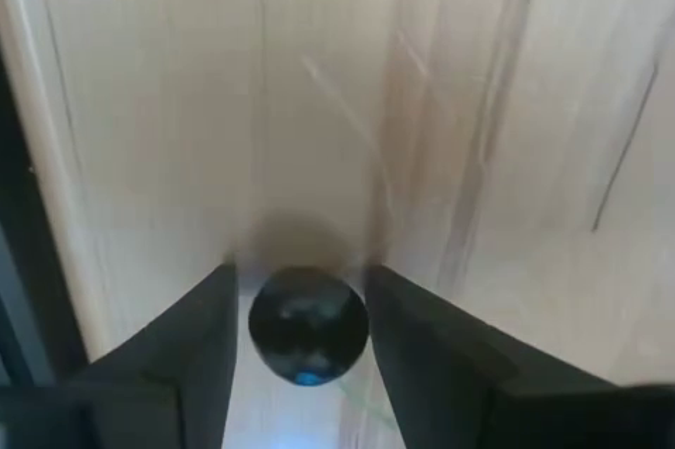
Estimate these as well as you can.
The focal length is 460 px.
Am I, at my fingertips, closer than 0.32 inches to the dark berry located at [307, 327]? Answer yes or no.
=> no
